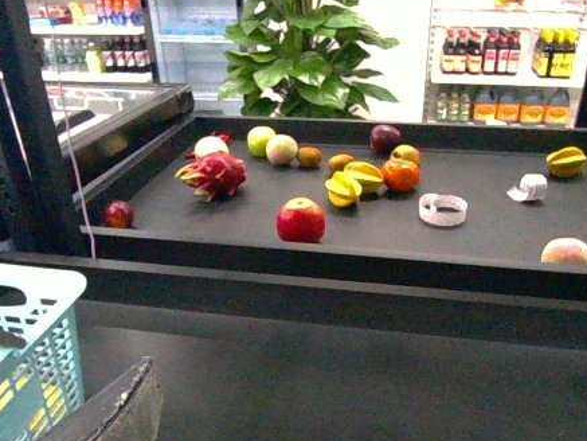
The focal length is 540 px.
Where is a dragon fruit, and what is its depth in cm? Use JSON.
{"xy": [216, 175], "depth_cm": 117.2}
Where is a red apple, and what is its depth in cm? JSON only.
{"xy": [300, 215], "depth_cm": 100.9}
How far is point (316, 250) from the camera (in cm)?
89.7
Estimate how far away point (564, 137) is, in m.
1.374
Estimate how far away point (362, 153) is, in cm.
144.8
